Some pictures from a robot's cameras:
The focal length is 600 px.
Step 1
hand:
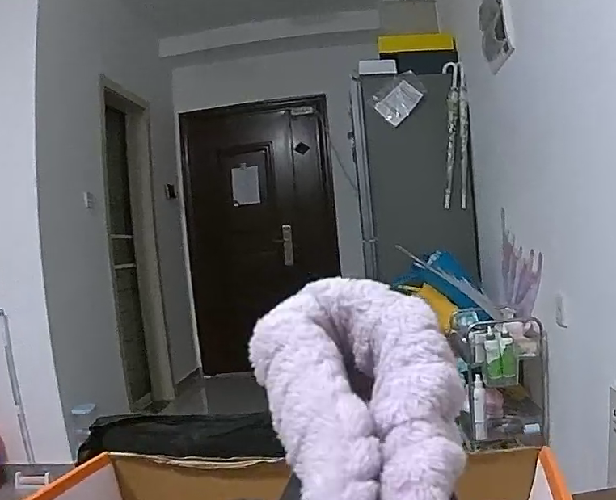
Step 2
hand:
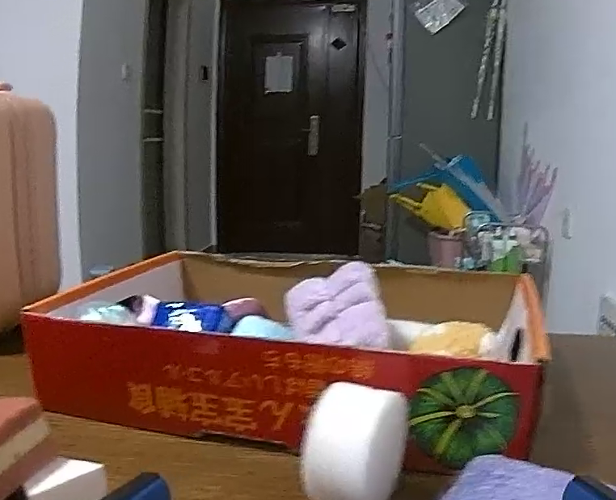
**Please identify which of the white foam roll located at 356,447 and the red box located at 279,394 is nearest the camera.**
the white foam roll

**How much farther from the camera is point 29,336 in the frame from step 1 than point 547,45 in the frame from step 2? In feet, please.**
1.8 ft

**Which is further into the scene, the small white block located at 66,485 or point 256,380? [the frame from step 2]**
point 256,380

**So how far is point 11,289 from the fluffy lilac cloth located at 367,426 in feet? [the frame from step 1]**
~9.2 ft

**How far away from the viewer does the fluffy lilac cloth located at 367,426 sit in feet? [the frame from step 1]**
~0.4 ft

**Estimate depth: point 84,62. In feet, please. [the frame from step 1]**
~10.1 ft

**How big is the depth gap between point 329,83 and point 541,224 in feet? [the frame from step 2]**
~8.5 ft

